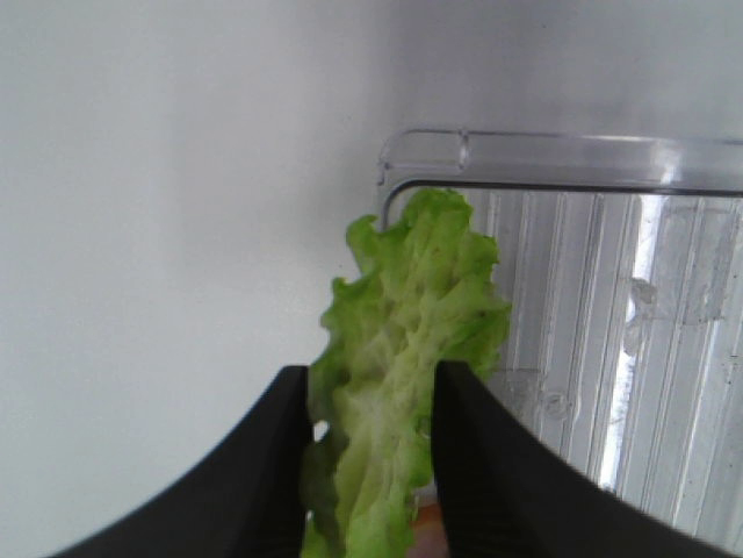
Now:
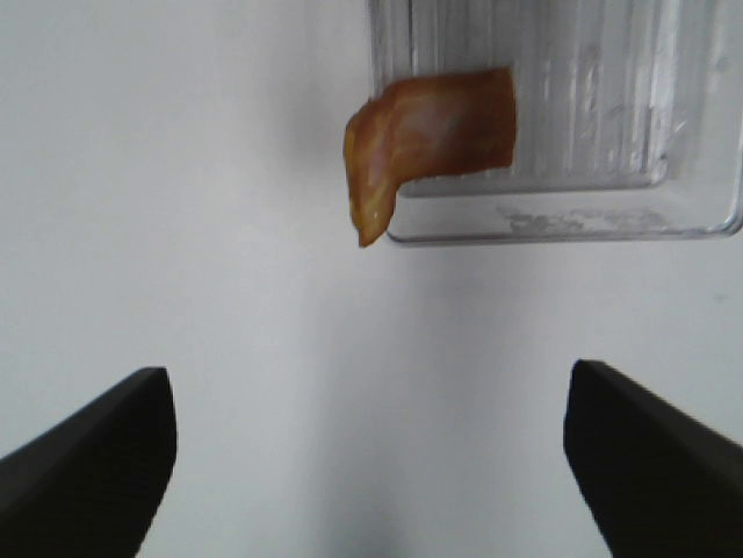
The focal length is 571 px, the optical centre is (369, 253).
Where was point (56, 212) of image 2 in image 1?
out of view
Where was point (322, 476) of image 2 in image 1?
out of view
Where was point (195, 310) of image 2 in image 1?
out of view
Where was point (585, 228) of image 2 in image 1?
out of view
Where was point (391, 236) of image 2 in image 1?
out of view
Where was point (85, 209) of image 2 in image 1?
out of view
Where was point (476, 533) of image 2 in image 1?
out of view
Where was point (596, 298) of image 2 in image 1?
out of view
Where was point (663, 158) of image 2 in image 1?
out of view
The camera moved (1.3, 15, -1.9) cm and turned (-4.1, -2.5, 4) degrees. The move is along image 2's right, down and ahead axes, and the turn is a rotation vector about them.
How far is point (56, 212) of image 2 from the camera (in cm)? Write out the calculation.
Match in image 1: out of view, so can't triangulate
Depth ≈ 26.2 cm
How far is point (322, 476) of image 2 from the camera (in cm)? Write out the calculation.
Match in image 1: out of view, so can't triangulate
Depth ≈ 30.6 cm
